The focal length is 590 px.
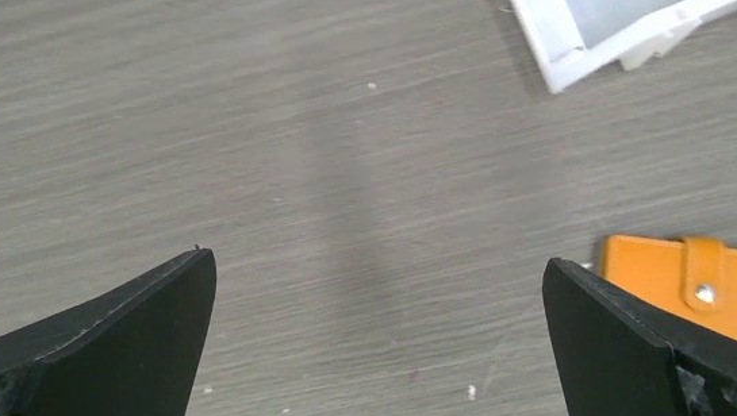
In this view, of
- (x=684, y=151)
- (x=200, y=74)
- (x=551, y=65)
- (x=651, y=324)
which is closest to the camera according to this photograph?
(x=651, y=324)

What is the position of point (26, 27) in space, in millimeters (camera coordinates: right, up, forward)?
(-228, 120, 393)

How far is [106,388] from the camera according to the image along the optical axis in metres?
0.096

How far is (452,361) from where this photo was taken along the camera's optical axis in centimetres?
34.3

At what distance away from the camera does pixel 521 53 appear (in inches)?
14.04

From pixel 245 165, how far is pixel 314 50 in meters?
0.085

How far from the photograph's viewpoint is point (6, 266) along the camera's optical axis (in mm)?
378

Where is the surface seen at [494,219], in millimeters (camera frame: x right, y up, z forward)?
(75, -7, 348)

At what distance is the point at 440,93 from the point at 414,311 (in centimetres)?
13.3

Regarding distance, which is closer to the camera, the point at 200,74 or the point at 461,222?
the point at 461,222

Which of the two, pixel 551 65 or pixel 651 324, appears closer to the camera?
pixel 651 324

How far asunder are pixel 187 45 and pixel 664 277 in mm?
321

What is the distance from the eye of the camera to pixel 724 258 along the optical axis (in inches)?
12.32

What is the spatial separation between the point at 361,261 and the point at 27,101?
9.63 inches

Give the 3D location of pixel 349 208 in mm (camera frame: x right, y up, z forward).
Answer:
(-11, 0, 358)

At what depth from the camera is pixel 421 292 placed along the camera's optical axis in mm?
349

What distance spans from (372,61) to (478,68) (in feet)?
0.215

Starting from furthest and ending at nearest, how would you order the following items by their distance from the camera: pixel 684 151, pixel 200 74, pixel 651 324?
pixel 200 74 → pixel 684 151 → pixel 651 324

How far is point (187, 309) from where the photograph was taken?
135 mm

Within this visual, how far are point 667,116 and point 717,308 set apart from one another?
0.377 feet

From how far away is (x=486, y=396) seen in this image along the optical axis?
339 mm

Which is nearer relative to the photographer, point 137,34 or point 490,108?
point 490,108

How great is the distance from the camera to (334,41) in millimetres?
370
